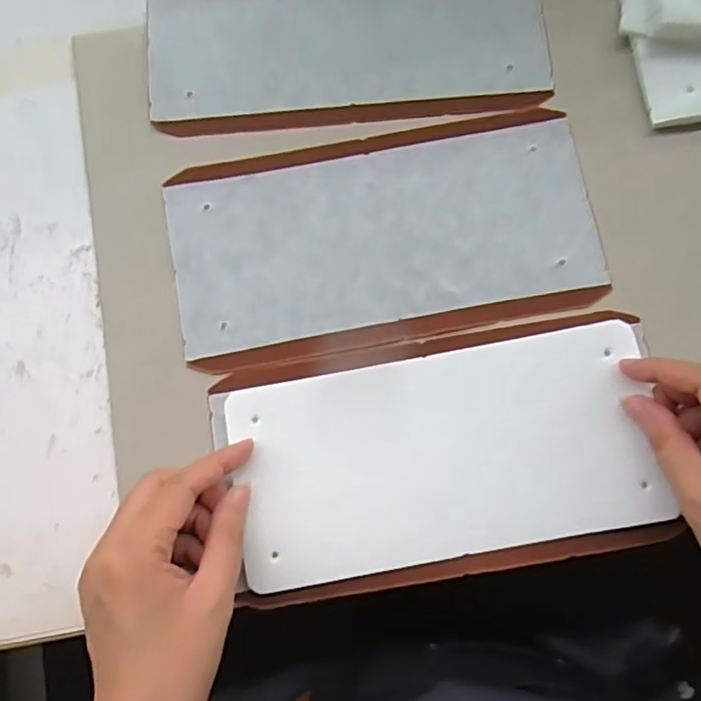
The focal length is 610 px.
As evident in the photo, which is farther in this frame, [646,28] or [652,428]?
[646,28]

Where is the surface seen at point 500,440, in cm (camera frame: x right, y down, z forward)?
(8.5, 5.1, 34.3)

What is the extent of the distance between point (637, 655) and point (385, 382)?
11.49 inches

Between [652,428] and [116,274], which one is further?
[116,274]

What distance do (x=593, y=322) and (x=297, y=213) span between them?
0.612 ft

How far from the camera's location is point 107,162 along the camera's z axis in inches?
15.01

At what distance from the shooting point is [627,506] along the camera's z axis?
0.321 m

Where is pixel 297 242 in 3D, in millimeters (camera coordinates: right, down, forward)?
(-32, -65, 367)

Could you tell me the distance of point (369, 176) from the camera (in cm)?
36.9

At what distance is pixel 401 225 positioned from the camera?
364 millimetres

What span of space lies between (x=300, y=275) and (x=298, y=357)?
0.160 feet

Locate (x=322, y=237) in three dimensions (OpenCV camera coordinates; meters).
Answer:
(-0.017, -0.068, 0.367)

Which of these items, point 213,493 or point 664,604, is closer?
point 213,493

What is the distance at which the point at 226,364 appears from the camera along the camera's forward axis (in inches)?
14.04

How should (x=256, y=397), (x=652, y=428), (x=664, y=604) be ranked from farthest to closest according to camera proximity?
(x=664, y=604)
(x=256, y=397)
(x=652, y=428)

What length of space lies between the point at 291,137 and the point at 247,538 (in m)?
0.242

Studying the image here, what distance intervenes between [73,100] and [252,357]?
0.674 feet

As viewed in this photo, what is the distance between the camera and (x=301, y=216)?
1.211 feet

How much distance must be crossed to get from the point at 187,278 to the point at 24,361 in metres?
0.106

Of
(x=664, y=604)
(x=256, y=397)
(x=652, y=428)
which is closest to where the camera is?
(x=652, y=428)

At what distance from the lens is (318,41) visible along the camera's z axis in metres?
0.387

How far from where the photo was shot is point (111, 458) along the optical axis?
0.350 meters

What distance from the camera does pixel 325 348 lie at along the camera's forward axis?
0.359m
